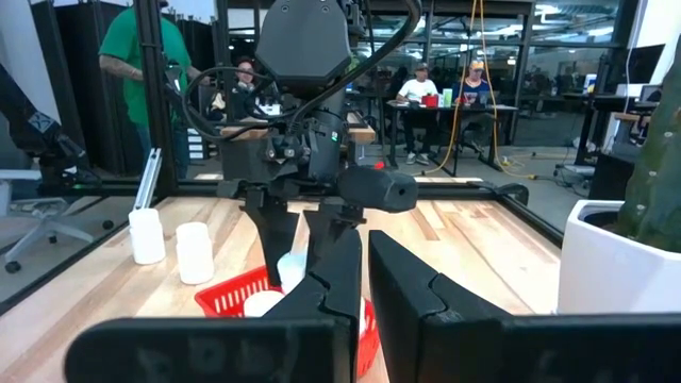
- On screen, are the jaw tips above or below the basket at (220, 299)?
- Above
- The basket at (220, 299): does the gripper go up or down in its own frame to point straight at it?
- Down
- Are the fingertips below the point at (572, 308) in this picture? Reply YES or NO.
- NO
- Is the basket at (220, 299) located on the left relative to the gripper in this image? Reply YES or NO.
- YES
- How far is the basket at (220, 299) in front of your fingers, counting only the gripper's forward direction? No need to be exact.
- Approximately 18cm
